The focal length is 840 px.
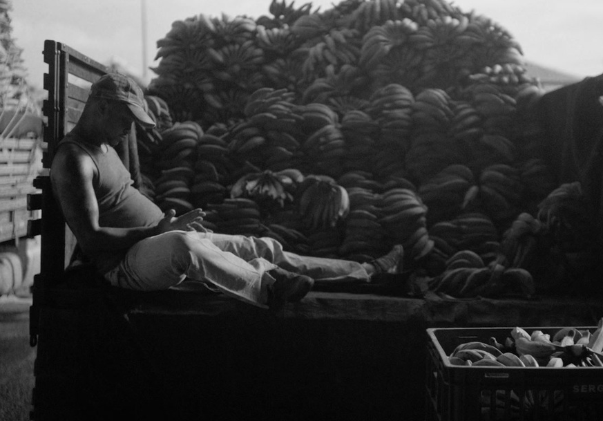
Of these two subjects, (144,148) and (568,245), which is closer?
(568,245)

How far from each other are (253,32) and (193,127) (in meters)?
1.09

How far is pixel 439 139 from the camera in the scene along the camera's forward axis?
204 inches

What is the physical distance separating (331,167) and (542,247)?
1520 mm

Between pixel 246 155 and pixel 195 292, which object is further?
pixel 246 155

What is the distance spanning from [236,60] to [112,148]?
1854mm

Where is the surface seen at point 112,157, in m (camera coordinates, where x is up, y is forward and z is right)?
(0.26, 4.03, -0.90)

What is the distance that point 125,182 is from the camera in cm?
414

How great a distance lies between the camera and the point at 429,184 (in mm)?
5034

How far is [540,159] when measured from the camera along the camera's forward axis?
16.4 feet

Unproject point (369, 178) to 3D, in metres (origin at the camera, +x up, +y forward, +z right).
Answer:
(0.20, 5.15, 0.42)

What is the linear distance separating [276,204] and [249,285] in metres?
1.29

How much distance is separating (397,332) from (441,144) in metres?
1.82

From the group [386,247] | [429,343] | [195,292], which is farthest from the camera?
[386,247]

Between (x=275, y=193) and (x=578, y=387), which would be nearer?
(x=578, y=387)

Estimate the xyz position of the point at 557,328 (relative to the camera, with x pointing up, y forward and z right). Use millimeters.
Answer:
(-512, 3610, 1118)

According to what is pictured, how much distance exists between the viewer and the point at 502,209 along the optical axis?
4829 millimetres

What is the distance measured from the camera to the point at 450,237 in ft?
15.5

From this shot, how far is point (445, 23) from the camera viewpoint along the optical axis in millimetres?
5780

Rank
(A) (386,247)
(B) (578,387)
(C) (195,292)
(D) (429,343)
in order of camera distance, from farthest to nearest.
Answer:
(A) (386,247) > (C) (195,292) > (D) (429,343) > (B) (578,387)

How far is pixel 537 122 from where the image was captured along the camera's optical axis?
5.18 meters

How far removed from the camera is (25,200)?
640 centimetres

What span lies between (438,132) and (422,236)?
0.87 m
